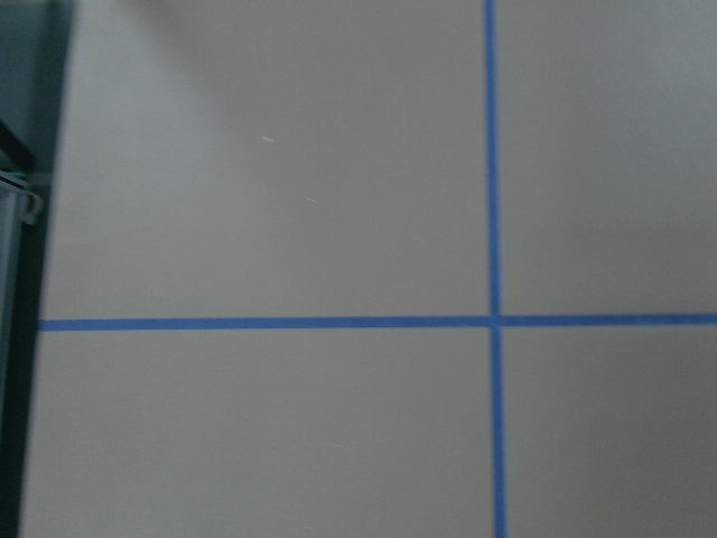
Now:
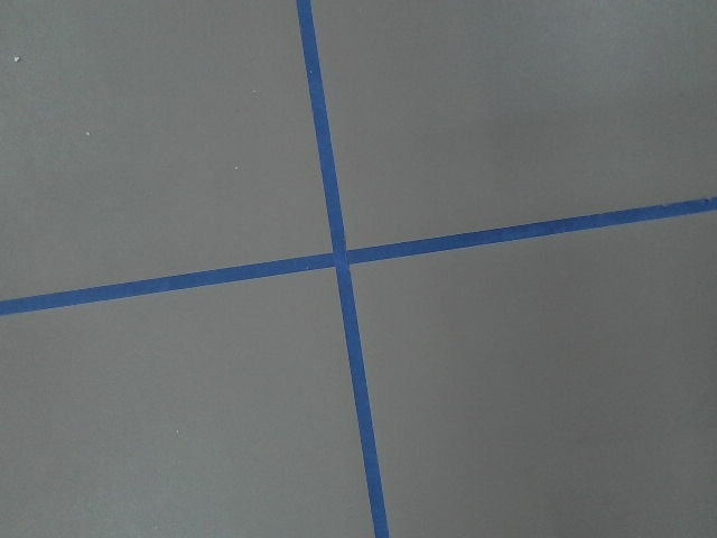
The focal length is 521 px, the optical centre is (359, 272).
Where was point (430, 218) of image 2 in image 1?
[572, 297]
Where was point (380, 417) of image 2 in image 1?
[513, 461]
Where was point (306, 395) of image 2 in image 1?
[452, 431]
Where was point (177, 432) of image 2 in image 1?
[341, 446]
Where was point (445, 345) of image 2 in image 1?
[575, 407]
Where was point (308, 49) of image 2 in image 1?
[486, 154]
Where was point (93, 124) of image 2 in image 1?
[313, 192]
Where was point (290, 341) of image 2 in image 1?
[444, 383]
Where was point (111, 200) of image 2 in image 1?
[318, 250]
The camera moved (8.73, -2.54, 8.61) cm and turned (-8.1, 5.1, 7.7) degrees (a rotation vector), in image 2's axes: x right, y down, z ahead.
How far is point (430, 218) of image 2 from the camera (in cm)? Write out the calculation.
Same point in image 1: (572, 297)
Lens distortion: small
Without the rotation = (572, 297) rotated by (8.1, -5.1, -7.7) degrees = (517, 199)
Parallax in x = 517 - 430 = 87 px
Pixels from centre = 517 - 359 = 158 px
Depth = (focal length * move right - pixels from centre * move ahead) / parallax = (521 * 8.73 - 158 * 8.61) / 87 = (4548.33 - 1360.38) / 87 = 3187.95 / 87 = 36.6 cm
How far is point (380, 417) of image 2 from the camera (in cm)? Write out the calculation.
Same point in image 1: (513, 461)
Lens distortion: small
Without the rotation = (513, 461) rotated by (8.1, -5.1, -7.7) degrees = (477, 360)
Parallax in x = 477 - 380 = 97 px
Pixels from centre = 477 - 359 = 118 px
Depth = (focal length * move right - pixels from centre * move ahead) / parallax = (521 * 8.73 - 118 * 8.61) / 97 = (4548.33 - 1015.98) / 97 = 3532.35 / 97 = 36.4 cm
